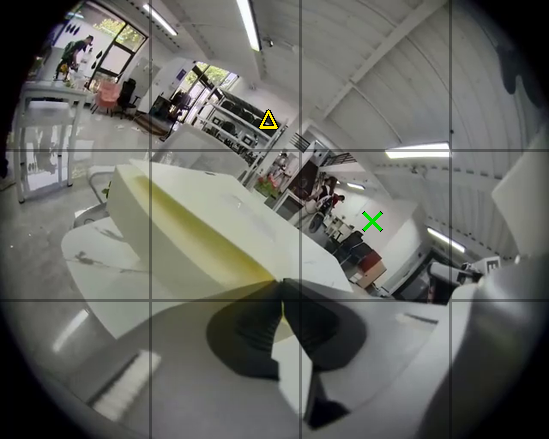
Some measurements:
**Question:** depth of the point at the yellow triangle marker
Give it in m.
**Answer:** 2.52 m

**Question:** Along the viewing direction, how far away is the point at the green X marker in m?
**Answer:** 3.68 m

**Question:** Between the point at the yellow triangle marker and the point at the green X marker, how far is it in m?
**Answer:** 4.23 m

